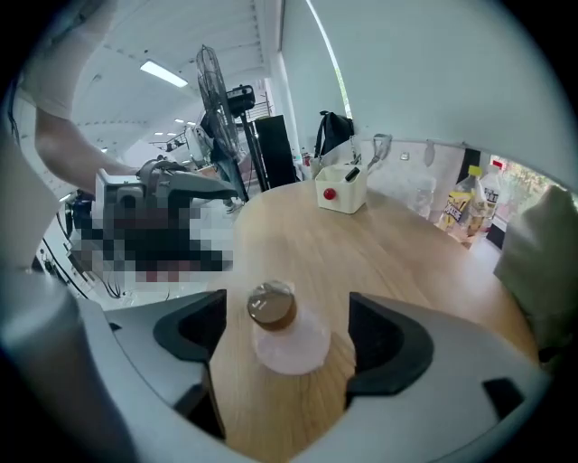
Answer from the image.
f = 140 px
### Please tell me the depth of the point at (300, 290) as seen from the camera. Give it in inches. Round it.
roughly 7in

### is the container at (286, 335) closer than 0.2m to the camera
yes

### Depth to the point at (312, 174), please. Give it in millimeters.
roughly 759mm

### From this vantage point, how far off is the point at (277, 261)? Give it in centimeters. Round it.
roughly 25cm

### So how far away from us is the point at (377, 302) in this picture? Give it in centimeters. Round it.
roughly 6cm

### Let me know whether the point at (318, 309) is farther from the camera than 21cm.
no

